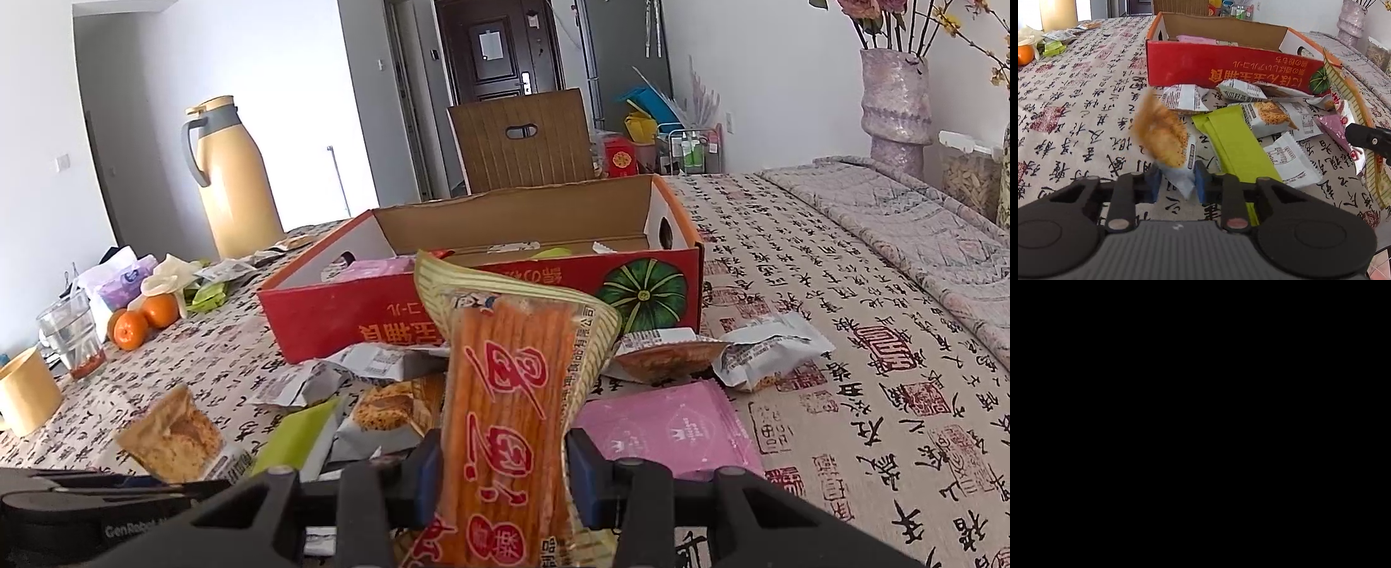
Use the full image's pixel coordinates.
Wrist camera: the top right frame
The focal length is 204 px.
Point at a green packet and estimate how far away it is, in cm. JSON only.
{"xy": [1233, 148], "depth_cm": 16.3}
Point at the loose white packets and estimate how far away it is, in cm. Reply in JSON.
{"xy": [1185, 98], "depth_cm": 23.8}
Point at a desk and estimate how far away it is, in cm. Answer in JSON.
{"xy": [1055, 106], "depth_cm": 23.9}
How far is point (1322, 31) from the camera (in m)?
0.902
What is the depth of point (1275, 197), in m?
0.073
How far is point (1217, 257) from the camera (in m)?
0.044
